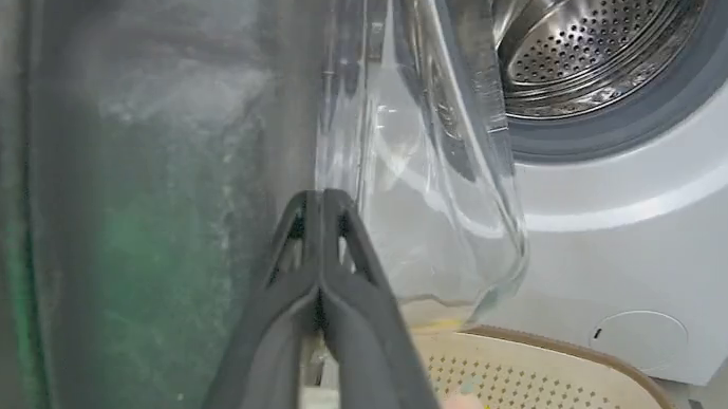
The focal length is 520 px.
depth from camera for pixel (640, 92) 53.7 cm
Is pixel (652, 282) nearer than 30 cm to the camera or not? no
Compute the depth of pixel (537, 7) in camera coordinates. 82.3 cm
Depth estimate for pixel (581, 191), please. 58.2 cm
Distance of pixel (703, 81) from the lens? 49.7 cm
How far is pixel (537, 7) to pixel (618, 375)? 56.0 cm
